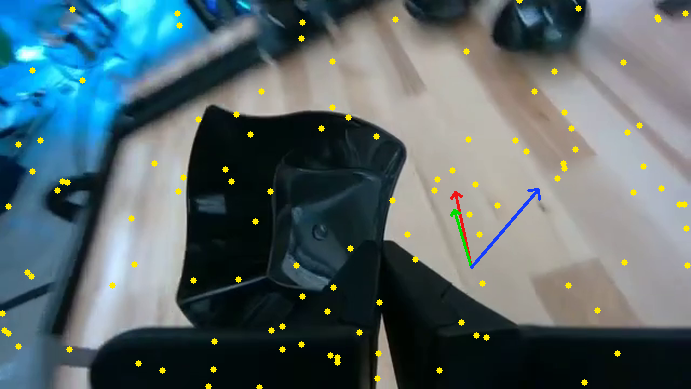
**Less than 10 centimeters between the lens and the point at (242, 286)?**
No.

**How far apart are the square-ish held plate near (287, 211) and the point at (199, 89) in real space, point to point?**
52.1 centimeters.

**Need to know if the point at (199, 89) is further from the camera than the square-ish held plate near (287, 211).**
Yes.

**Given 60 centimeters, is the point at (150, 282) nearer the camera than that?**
Yes.

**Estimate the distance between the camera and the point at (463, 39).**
40.2 centimeters.

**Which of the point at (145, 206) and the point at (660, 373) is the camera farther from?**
The point at (145, 206).

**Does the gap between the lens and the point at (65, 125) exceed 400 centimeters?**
No.

